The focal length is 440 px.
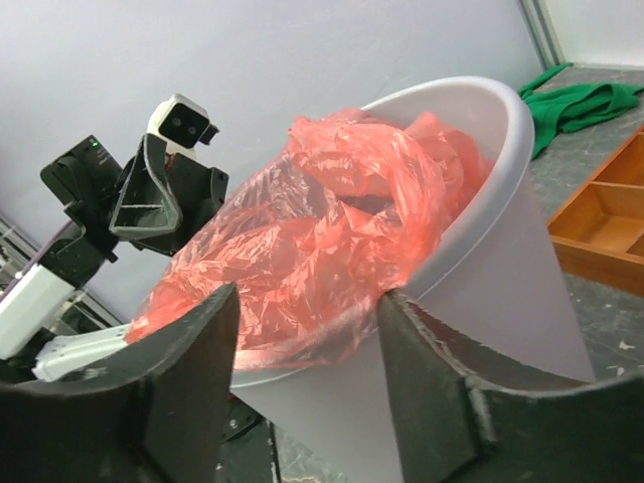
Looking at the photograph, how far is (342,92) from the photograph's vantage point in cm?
80.3

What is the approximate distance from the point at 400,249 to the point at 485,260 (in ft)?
0.163

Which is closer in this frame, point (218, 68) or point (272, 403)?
point (272, 403)

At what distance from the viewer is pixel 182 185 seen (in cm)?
42.4

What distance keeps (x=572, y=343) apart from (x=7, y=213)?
2.905 ft

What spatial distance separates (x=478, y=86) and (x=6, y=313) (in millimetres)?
552

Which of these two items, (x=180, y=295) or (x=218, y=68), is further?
(x=218, y=68)

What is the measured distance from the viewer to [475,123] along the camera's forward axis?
0.862 feet

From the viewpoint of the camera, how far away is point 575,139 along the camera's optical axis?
61.4cm

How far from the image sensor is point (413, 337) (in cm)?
9.7

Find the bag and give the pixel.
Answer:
(330,242)

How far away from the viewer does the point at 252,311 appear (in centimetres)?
17.2

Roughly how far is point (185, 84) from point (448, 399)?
77.9 centimetres

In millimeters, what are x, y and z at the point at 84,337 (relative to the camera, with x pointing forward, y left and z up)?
(595, 332, -134)

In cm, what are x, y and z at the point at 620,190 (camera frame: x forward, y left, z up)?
(44.0, -29.9, 5.1)

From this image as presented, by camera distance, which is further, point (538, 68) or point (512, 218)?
point (538, 68)

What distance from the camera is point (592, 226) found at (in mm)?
469

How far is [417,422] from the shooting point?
0.088m
